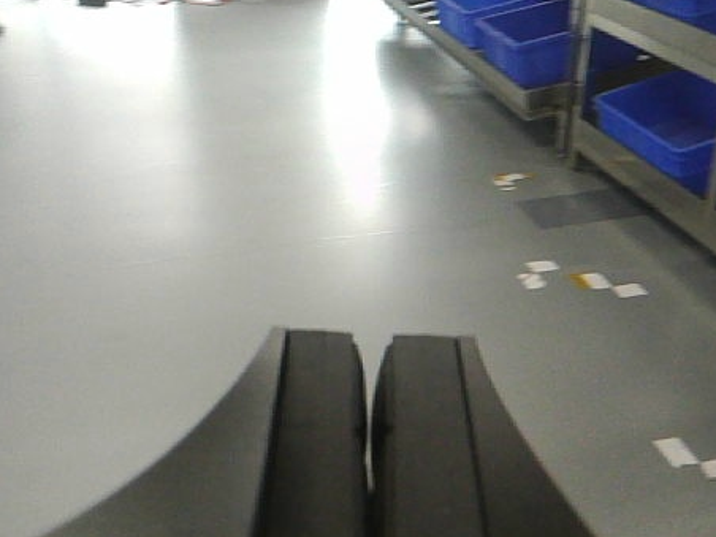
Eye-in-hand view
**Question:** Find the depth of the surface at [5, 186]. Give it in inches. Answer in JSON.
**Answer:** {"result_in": 94.2}

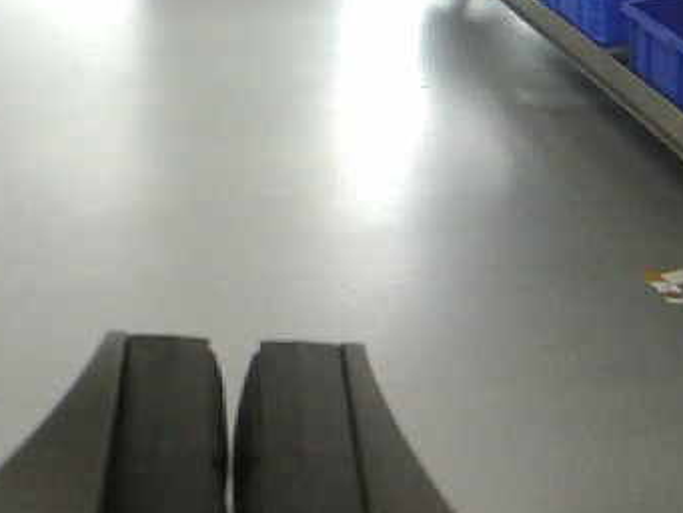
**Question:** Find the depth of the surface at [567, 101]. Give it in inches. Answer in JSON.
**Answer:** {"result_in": 103.1}

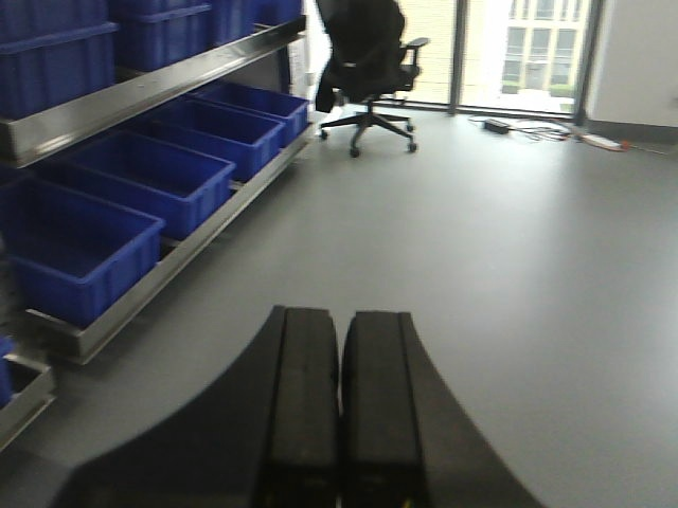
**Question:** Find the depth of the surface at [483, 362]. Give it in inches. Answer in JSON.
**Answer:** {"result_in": 60.4}

